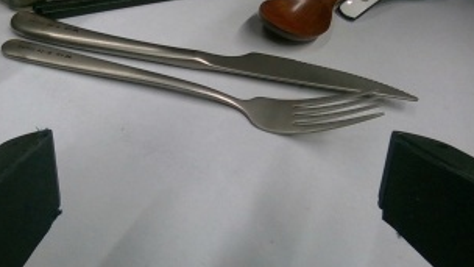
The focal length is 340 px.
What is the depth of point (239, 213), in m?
0.141
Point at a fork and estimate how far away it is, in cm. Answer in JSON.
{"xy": [284, 116], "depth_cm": 17.5}
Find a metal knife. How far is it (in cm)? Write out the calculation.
Position in the image: (256, 64)
Edge pixels: (11, 23), (408, 93)
Apparent size = sqrt((408 - 11)^2 + (93 - 23)^2) = 403 px
Physical size: about 22.7 cm
Depth = focal length * physical size / apparent size = 340 * 22.7 / 403 = 19.2 cm
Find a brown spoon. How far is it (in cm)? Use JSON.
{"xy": [295, 16], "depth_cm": 21.9}
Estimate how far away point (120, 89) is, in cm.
17.5
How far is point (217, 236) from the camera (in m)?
0.134
